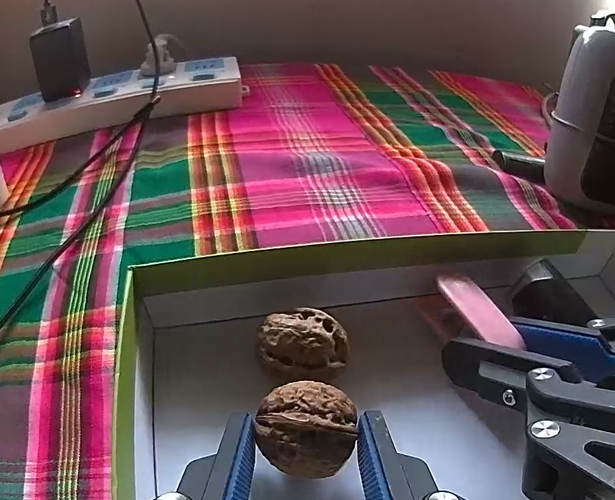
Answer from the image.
What's the range from the camera to pixel <226, 492>?
A: 74 mm
B: 132 mm
C: 233 mm
D: 413 mm
A
Depth to pixel <265, 405>, please.
A: 241 mm
B: 111 mm
C: 24 mm
D: 51 mm
B
How much distance separates the camera from pixel <585, 233>?
A: 358 mm
B: 170 mm
C: 519 mm
D: 247 mm
B
